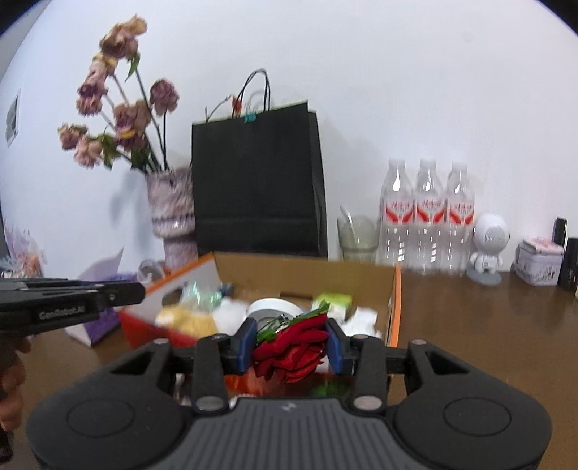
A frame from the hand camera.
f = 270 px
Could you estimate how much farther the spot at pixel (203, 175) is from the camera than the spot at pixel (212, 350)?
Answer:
Something like 415 millimetres.
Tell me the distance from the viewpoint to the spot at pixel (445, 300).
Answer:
It's 403 millimetres away.
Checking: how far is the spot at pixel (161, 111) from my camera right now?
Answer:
The spot at pixel (161, 111) sits about 419 millimetres away.
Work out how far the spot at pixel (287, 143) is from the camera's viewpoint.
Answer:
Roughly 432 millimetres.
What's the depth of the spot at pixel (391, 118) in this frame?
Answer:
Close to 458 millimetres.
